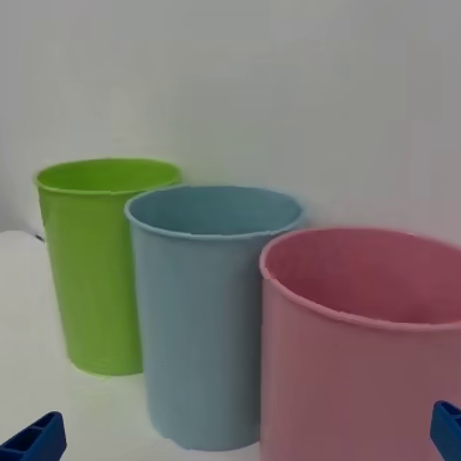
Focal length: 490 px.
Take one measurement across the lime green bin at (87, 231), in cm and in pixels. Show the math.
True span ≈ 26.7 cm
Edge pixels: (108, 158), (108, 374)
Span in pixels = 374 − 158 = 216 px
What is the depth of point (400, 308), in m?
0.401
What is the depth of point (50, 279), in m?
0.808
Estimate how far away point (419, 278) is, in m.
0.387
